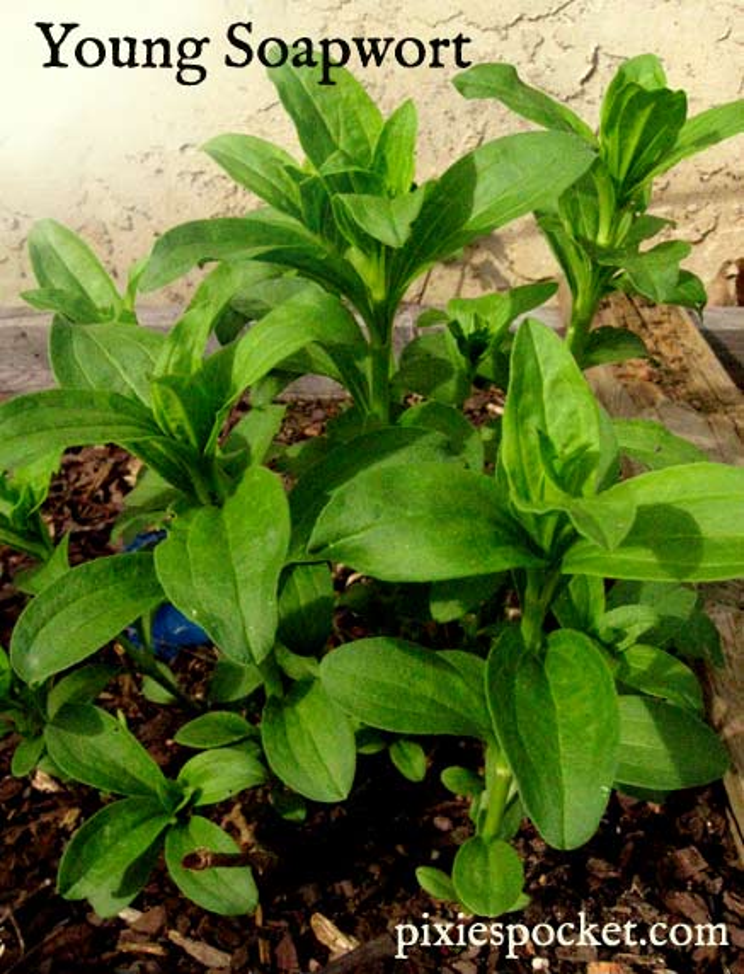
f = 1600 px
Query: Find the true width of the broad green leaf at (421, 525).
A: 3.5 centimetres
B: 12.9 centimetres
C: 6.8 centimetres
D: 24.6 centimetres
Result: A: 3.5 centimetres
Query: Width of the green stem at (494, 792) please.
Result: 0.8 centimetres.
Query: Which of the broad green leaf at (421, 525) and the green stem at (494, 792) is the camera farther from?
A: the green stem
B: the broad green leaf
Result: A: the green stem
